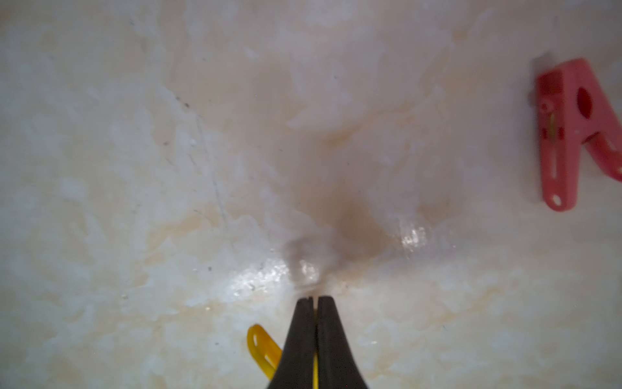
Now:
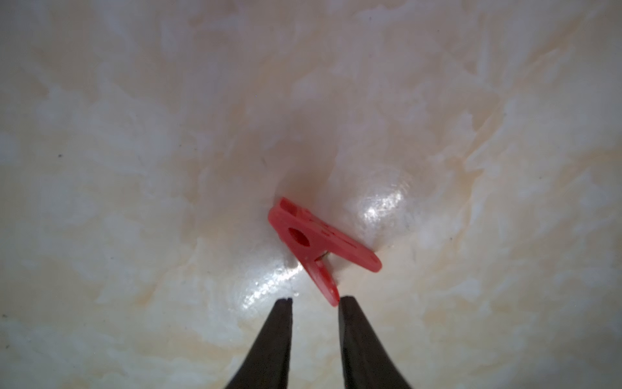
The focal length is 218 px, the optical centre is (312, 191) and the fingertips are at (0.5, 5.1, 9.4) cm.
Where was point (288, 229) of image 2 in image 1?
[578, 90]
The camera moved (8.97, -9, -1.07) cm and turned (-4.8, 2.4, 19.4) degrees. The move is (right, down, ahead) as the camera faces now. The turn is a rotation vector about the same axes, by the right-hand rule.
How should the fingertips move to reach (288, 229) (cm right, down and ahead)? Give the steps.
In image 1: (578, 90)
Lens distortion: small
With the camera's turn undone = (578, 90) rotated by (4.8, -2.4, -19.4) degrees = (520, -12)
Parallax in y = -12 − 229 = -241 px
Pixels from centre = -12 − 191 = -203 px
Depth = (focal length × move down − pixels from centre × move ahead) / parallax = (218 × (-9) − (-203) × (-1.07)) / (-241) = (-1962 − 217.21) / (-241) = -2179.21 / (-241) = 9.0 cm
Right of the camera = (x − centre x) × depth / focal length = (288 − 312) × 9.0 / 218 = -1.0 cm
Down from the camera = (y − centre y) × depth / focal length = (229 − 191) × 9.0 / 218 = 1.6 cm
Offset = (right, down, depth) − fingertips = (-1.0, 1.6, 9.0) − (0.5, 5.1, 9.4) = (-1.5, -3.5, -0.4) cm
Between the fingers? no
